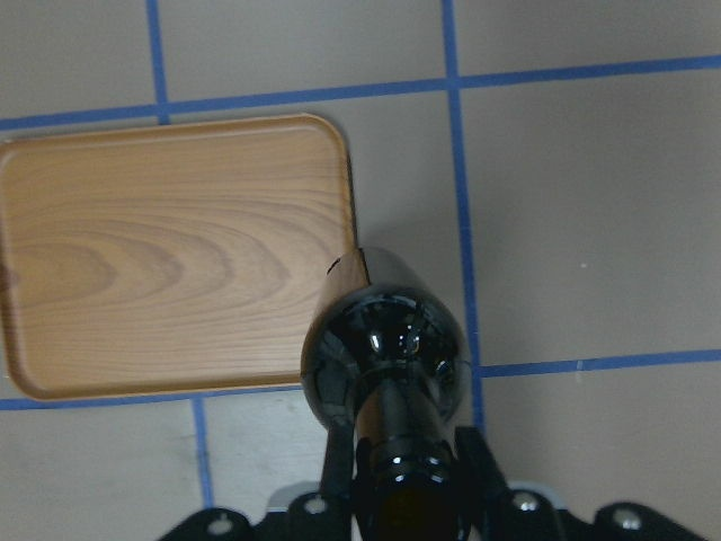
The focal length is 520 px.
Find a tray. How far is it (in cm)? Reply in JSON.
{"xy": [169, 253], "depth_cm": 43.4}
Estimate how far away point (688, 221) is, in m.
0.430
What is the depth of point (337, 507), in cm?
11.4
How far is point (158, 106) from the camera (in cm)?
41.9
